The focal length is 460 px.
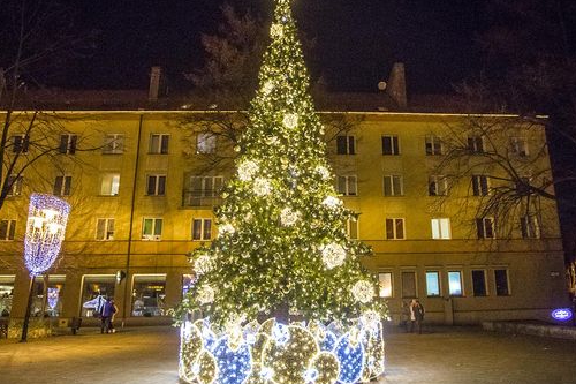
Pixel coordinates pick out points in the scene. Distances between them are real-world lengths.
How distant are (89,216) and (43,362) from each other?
63.4 ft

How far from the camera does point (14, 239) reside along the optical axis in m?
30.3

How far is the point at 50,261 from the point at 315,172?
1384 centimetres

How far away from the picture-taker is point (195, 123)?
22838mm

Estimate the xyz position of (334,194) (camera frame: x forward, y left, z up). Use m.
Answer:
(10.62, -1.06, -0.05)

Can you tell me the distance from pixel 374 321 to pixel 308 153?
154 inches

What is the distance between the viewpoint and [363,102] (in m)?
35.7

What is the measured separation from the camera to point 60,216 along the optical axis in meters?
19.9

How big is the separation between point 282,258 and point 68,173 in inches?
1051

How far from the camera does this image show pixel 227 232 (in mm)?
10132

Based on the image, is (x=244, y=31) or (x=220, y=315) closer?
(x=220, y=315)

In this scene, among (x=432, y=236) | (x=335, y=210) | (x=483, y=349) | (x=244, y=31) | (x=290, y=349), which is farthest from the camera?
(x=432, y=236)

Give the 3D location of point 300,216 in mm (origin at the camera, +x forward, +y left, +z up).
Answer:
(10129, -262, -524)

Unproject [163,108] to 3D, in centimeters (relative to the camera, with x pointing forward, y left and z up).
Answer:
(3218, 868, 577)

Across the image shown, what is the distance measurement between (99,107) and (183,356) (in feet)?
87.5

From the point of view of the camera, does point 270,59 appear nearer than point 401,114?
Yes

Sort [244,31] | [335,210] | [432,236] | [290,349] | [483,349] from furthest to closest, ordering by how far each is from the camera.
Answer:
[432,236] → [244,31] → [483,349] → [335,210] → [290,349]

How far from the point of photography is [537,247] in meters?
31.7

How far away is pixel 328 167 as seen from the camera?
10.9m

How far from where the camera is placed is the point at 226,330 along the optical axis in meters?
8.77

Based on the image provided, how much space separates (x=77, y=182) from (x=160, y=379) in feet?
80.5

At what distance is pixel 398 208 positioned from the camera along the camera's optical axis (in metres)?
31.8
